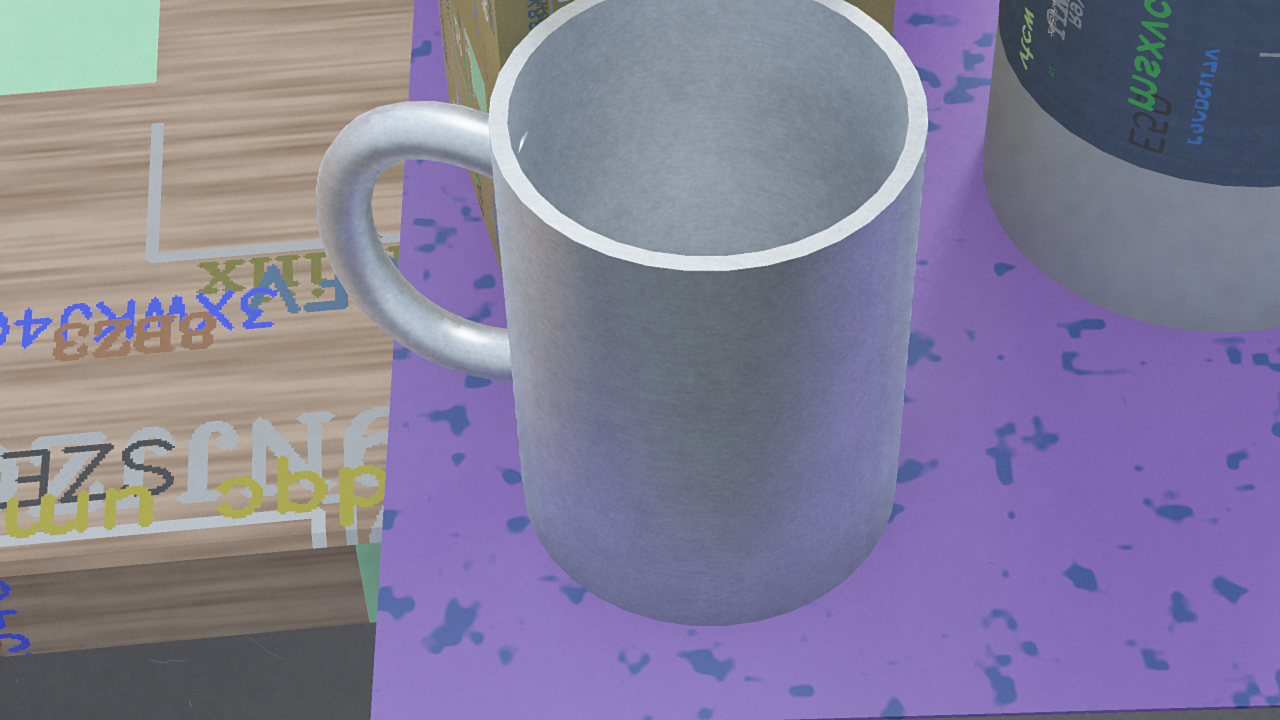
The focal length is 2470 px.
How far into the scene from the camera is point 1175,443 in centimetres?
46.5

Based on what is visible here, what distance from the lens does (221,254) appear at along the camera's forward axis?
0.504m

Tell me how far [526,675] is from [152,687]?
2.820 ft

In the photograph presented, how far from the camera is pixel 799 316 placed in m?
0.382

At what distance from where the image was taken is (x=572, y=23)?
1.345ft

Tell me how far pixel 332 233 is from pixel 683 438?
7.8 centimetres

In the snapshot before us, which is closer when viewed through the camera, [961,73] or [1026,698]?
[1026,698]

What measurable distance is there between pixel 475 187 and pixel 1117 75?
0.137 metres

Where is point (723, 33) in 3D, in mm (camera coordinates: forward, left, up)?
(423, -14, 56)

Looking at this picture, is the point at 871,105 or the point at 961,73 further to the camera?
the point at 961,73

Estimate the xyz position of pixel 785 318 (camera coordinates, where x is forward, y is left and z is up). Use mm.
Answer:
(381, -22, 6)

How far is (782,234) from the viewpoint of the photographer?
45.6 centimetres

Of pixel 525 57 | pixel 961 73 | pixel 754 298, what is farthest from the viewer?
pixel 961 73

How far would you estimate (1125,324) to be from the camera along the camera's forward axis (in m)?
0.485

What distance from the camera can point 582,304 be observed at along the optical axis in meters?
0.385

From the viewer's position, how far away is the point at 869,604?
0.442 m

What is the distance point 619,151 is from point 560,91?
2.5cm
